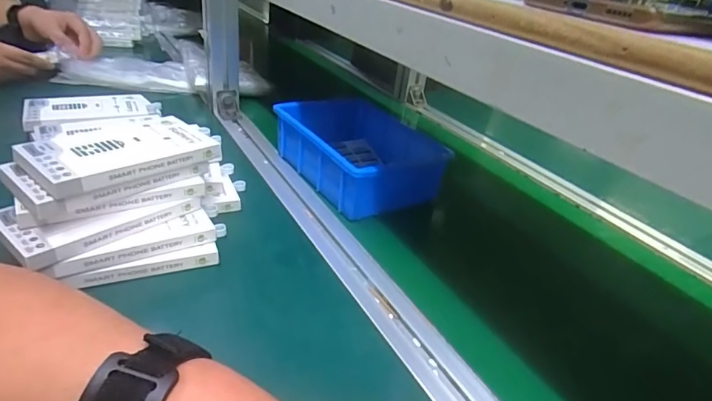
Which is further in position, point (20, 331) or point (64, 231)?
point (64, 231)

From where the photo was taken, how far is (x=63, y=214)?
326mm

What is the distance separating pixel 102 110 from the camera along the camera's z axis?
0.588 m

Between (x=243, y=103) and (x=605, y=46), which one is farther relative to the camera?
(x=243, y=103)

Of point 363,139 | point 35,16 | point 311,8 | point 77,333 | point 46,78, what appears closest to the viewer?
point 77,333

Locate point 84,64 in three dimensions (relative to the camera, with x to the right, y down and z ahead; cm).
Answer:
(-43.4, -21.7, 72.1)

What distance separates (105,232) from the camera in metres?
0.342

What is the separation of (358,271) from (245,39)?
132.2cm

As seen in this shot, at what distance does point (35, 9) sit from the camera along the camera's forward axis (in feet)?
2.515

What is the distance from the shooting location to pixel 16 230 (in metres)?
0.328

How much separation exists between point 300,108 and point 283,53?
61.1 cm

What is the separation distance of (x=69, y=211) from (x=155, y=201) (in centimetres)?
6.3

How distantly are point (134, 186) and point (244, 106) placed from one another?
0.422m

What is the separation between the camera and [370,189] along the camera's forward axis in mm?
461

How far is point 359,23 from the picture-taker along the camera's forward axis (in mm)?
372

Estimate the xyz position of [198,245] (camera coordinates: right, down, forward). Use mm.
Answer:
(-132, 38, 378)

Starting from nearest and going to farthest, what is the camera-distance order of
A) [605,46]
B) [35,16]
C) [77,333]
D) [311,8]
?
1. [605,46]
2. [77,333]
3. [311,8]
4. [35,16]

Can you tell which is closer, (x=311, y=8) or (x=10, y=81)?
(x=311, y=8)

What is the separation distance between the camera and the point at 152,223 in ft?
1.214

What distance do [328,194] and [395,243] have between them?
9.5 cm

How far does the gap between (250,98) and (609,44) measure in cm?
63.7

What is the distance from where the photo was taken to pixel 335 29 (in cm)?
39.6

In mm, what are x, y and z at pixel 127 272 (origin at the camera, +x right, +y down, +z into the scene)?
(-177, 56, 350)
